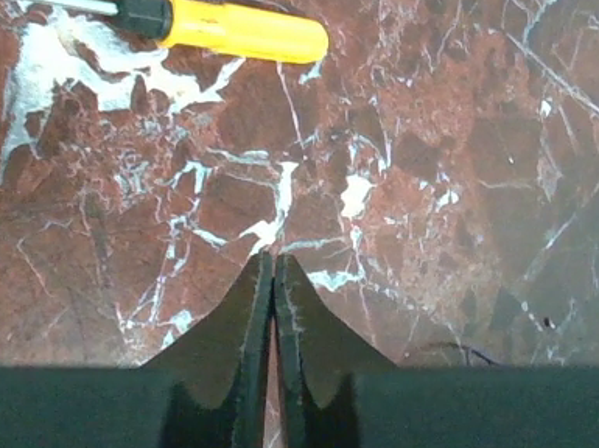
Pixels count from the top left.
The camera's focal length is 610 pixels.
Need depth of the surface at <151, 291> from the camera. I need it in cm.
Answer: Roughly 20.5 centimeters.
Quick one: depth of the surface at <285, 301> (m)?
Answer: 0.109 meters.
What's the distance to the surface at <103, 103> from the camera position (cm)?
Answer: About 19.2 centimeters from the camera.
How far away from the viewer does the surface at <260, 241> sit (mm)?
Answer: Depth: 234 millimeters.
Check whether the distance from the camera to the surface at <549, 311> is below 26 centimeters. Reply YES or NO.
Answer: NO
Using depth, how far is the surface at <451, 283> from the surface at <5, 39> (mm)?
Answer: That's roughly 229 millimeters.
